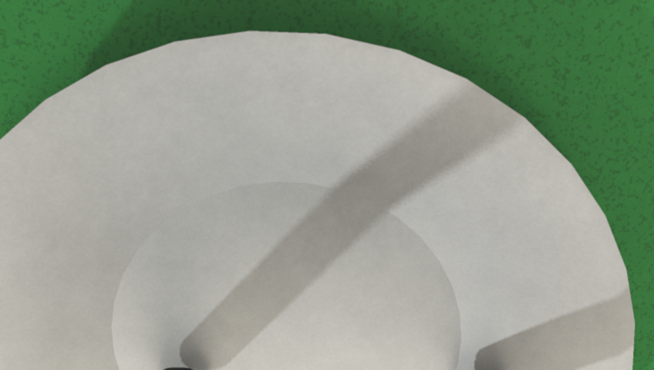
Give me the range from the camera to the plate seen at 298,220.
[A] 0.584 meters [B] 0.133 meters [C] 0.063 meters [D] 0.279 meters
B
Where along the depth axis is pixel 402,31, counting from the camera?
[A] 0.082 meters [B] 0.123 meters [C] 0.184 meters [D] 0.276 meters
B
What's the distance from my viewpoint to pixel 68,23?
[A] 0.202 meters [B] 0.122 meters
B
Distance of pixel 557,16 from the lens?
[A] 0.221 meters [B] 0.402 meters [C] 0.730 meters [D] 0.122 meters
D
